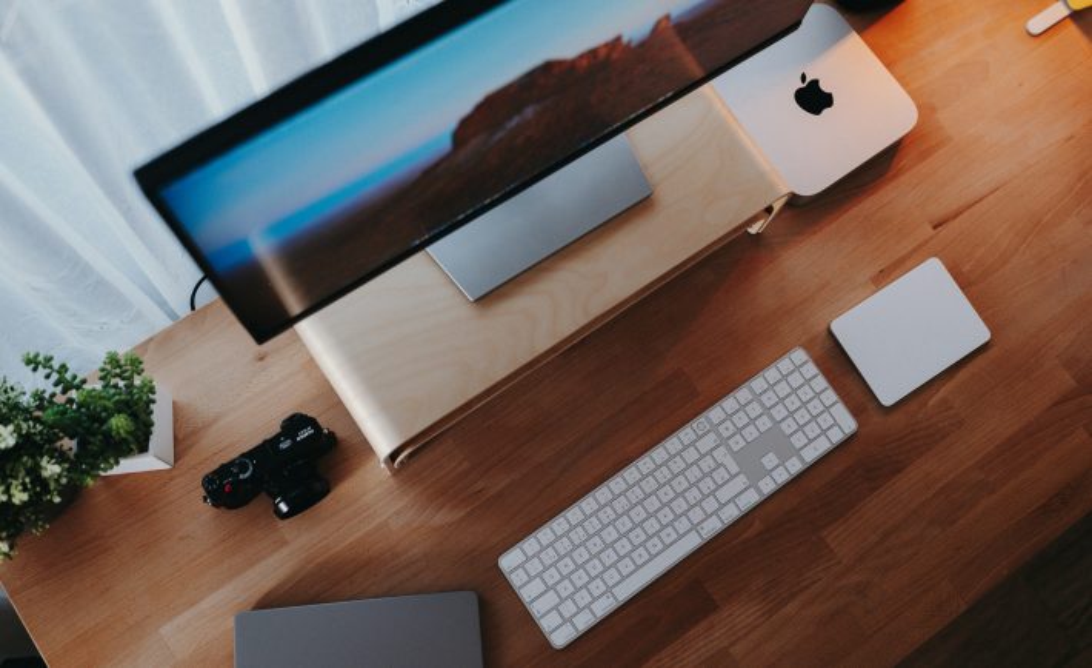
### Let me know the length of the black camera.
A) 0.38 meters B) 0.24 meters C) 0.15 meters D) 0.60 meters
C

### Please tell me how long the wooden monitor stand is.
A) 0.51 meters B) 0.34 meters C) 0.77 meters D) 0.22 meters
A

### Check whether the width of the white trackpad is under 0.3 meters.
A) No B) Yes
B

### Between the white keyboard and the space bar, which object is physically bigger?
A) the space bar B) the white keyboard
B

